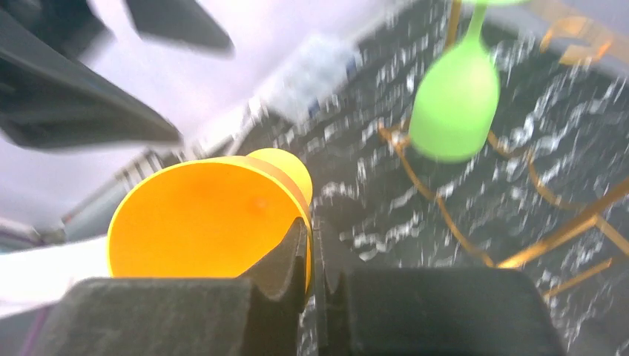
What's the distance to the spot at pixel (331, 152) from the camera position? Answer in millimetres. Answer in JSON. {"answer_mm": 606}
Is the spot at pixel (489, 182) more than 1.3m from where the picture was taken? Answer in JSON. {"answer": false}
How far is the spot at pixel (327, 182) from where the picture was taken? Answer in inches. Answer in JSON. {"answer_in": 22.8}
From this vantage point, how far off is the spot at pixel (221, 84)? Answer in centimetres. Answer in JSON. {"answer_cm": 70.9}
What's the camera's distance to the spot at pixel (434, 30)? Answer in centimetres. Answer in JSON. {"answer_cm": 68.8}
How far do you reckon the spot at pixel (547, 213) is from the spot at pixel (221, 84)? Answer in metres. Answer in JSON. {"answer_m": 0.654}
